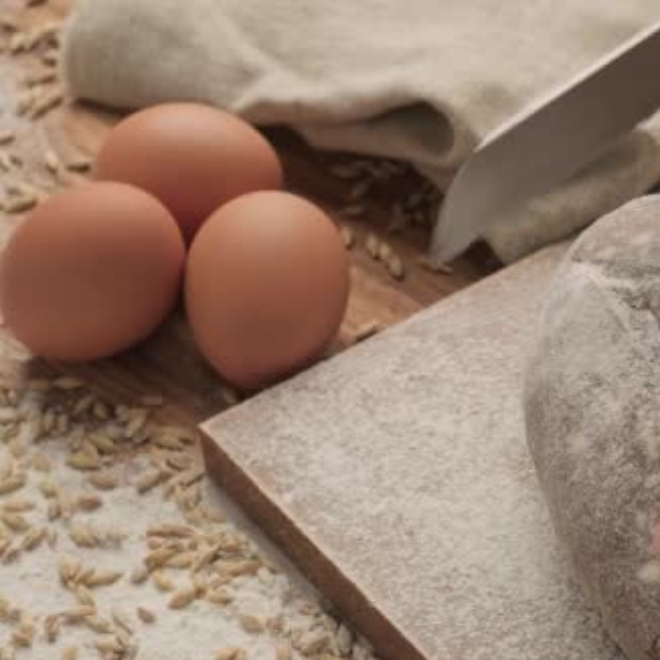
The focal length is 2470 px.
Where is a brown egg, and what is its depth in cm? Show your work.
Location: (266, 286)
Endpoints: (245, 387), (284, 193)
Apparent size = sqrt((284 - 245)^2 + (387 - 193)^2) = 198 px
Real size: about 5.2 cm
Distance = focal length * real size / apparent size = 2470 * 5.2 / 198 = 64.9 cm
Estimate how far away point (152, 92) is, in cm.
74.7
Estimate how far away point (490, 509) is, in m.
0.620
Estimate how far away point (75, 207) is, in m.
0.641
